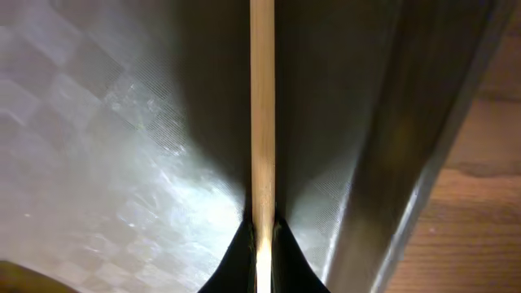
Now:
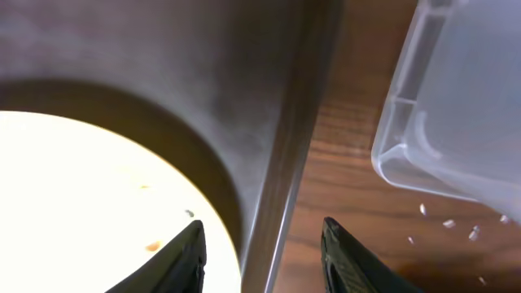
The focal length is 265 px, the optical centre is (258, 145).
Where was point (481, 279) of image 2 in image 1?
out of view
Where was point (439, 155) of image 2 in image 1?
out of view
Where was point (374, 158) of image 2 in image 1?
out of view
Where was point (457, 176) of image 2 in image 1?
out of view
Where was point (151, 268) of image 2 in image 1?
on the gripper
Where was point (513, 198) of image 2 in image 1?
out of view
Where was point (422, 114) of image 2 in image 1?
out of view
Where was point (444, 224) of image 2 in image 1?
out of view
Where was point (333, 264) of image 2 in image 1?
on the gripper
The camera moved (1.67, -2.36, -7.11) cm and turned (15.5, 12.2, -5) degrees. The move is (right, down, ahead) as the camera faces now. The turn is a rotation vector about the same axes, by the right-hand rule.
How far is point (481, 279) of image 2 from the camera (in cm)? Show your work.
Match in image 1: out of view, so can't triangulate
Depth by eye ≈ 19.2 cm
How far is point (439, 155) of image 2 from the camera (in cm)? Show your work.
Match in image 1: out of view, so can't triangulate
Depth by eye ≈ 15.7 cm
